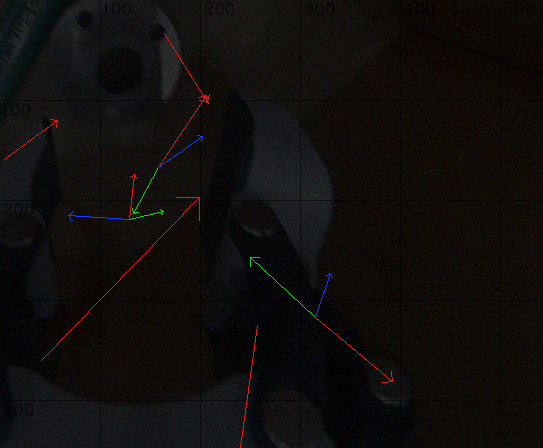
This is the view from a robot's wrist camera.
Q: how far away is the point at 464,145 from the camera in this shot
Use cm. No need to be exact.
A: Approximately 15cm
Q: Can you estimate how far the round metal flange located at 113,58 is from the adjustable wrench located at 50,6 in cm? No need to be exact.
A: Approximately 3cm
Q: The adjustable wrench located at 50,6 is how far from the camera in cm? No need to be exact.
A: Approximately 13cm
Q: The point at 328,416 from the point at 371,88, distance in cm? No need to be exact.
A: Approximately 14cm
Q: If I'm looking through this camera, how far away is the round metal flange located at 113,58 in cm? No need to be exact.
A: Approximately 14cm
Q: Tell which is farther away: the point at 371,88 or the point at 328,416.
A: The point at 371,88
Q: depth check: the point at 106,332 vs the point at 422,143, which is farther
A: The point at 106,332
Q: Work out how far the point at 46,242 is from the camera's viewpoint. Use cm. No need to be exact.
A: Approximately 8cm
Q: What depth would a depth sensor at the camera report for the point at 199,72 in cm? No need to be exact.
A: Approximately 17cm
